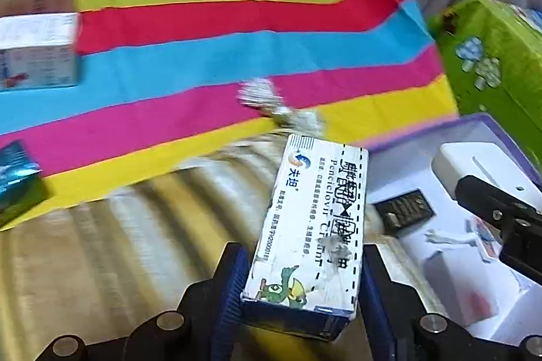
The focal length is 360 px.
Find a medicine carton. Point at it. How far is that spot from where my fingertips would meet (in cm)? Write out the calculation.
Where the fingertips would meet: pixel (297, 252), depth ≈ 13.1 cm
Medicine carton: pixel (315, 227), depth ≈ 10.6 cm
Ahead = object depth - fingertip depth = 10.6 - 13.1 = -2.5 cm
Right of the fingertips ≈ 0.5 cm
Down from the fingertips ≈ -1.4 cm
Total distance = sqrt(ahead^2 + right^2 + down^2) = sqrt((-2.5)^2 + 0.5^2 + (-1.4)^2) = 2.9 cm
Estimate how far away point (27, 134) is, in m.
0.185
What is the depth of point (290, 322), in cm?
9.5
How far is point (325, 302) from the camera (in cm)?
9.1
